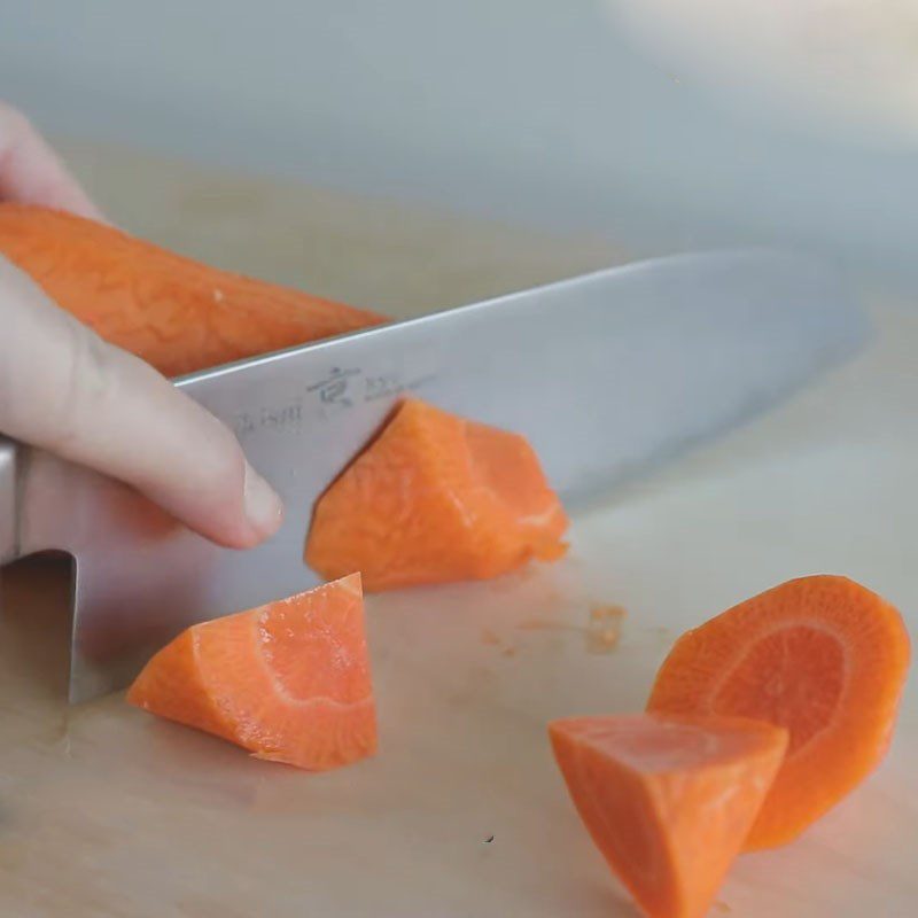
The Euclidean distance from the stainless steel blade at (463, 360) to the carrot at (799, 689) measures 9.3cm.
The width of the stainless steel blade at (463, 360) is 4.2cm.
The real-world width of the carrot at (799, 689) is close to 3.8cm.
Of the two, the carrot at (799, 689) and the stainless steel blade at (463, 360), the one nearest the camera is the carrot.
